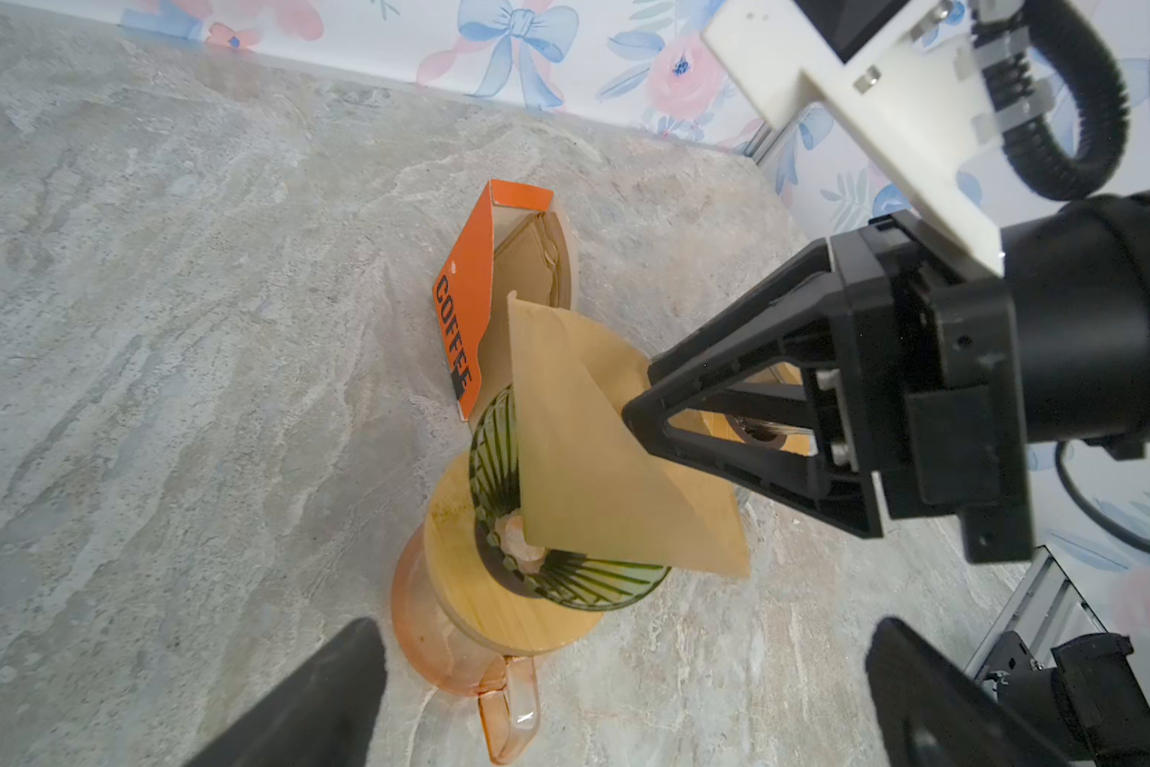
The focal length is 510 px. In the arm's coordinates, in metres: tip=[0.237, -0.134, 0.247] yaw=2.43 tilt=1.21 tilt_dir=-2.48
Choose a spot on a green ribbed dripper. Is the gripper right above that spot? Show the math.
Green ribbed dripper: pixel (496, 439)
Where the gripper would land: (405, 749)
Gap right in the image: about -0.016 m (measured parallel to the ground, though from here the point appears right of the landing spot)
Gap up in the image: about 0.078 m
Image right, in the arm's axes = (cos(yaw), sin(yaw)) = (cos(2.43), sin(2.43)) = (-0.757, 0.653)
Image up, in the arm's axes = (-sin(yaw), cos(yaw)) = (-0.653, -0.757)
Move = gap right * image right + gap up * image up = -0.016 * (-0.757, 0.653) + 0.078 * (-0.653, -0.757) = (-0.039, -0.069) m
Target = tip + move = (0.237, -0.134) + (-0.039, -0.069) = (0.198, -0.203) m
Length of the move = sqrt((-0.039)^2 + (-0.069)^2) = 0.079 m
Lined up (within 0.02 m)? 0.079 >= 0.02, so no
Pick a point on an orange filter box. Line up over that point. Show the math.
Orange filter box: pixel (460, 298)
Where the gripper would land: (405, 749)
Gap right in the image: about -0.035 m (measured parallel to the ground, though from here the point appears right of the landing spot)
Gap up in the image: about 0.242 m
Image right, in the arm's axes = (cos(yaw), sin(yaw)) = (cos(2.43), sin(2.43)) = (-0.757, 0.653)
Image up, in the arm's axes = (-sin(yaw), cos(yaw)) = (-0.653, -0.757)
Move = gap right * image right + gap up * image up = -0.035 * (-0.757, 0.653) + 0.242 * (-0.653, -0.757) = (-0.132, -0.206) m
Target = tip + move = (0.237, -0.134) + (-0.132, -0.206) = (0.105, -0.340) m
Length of the move = sqrt((-0.132)^2 + (-0.206)^2) = 0.245 m
Lined up before the move (within 0.02 m)? 0.245 >= 0.02, so no
